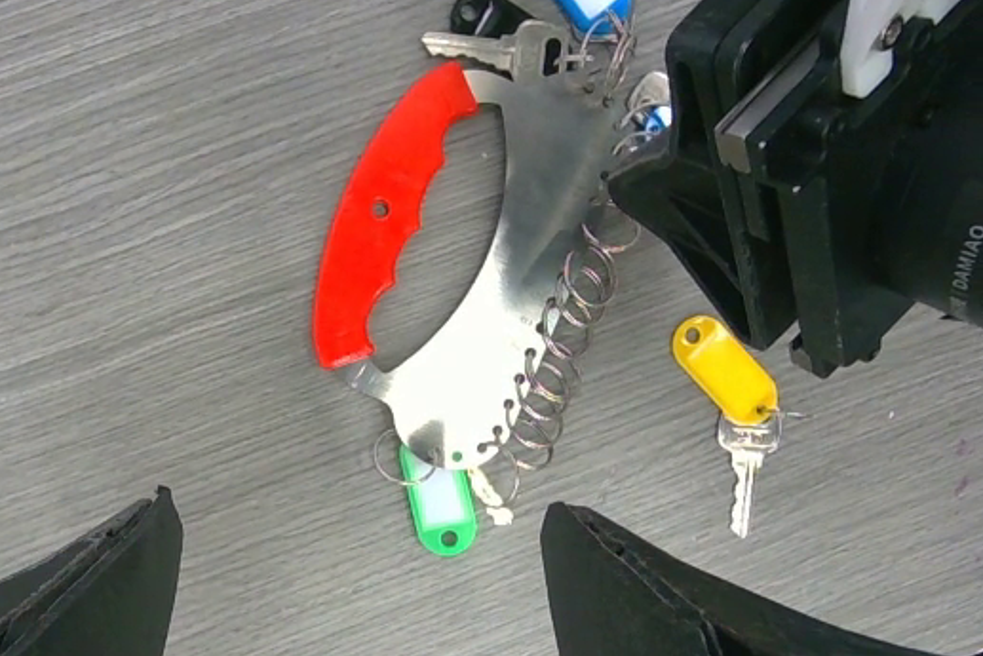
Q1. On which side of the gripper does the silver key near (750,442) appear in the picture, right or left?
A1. Right.

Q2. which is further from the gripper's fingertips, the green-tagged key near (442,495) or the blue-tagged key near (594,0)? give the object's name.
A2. The blue-tagged key.

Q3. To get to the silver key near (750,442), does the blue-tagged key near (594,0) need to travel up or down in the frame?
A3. Down.

